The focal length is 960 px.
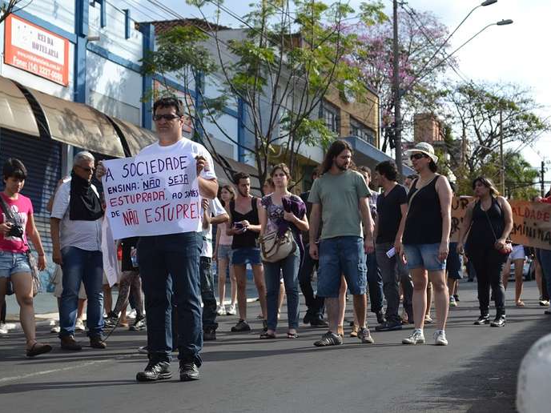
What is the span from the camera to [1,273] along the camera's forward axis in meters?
8.39

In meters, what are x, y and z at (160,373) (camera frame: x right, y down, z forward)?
(-0.79, 1.15, 6.62)

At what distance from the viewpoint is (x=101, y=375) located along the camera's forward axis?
7.04 m

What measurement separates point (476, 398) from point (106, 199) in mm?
2983

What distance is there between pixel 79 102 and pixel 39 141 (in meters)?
1.53

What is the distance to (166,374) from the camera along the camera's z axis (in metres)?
6.67

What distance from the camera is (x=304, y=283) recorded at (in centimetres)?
1176

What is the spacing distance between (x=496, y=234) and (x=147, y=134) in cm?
1286

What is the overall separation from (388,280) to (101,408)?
18.9ft

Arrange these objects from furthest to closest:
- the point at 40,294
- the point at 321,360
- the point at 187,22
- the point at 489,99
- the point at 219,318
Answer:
the point at 489,99 → the point at 187,22 → the point at 40,294 → the point at 219,318 → the point at 321,360

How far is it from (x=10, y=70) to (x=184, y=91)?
8248mm

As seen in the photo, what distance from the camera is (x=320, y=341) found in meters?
8.92

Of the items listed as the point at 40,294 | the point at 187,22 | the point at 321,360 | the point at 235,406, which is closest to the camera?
the point at 235,406

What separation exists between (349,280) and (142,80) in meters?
16.4

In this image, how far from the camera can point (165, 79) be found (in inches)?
956

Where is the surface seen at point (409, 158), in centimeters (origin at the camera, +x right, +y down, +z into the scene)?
(128, -46, 916)

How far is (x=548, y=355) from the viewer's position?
1647 mm

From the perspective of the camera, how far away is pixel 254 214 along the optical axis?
11.6m

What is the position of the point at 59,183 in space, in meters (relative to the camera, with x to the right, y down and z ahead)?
(-2.07, -0.22, 9.22)

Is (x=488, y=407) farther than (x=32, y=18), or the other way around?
(x=32, y=18)

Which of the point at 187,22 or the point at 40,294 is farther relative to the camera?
the point at 187,22

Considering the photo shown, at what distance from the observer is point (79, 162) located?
355 inches

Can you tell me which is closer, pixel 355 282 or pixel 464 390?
pixel 464 390
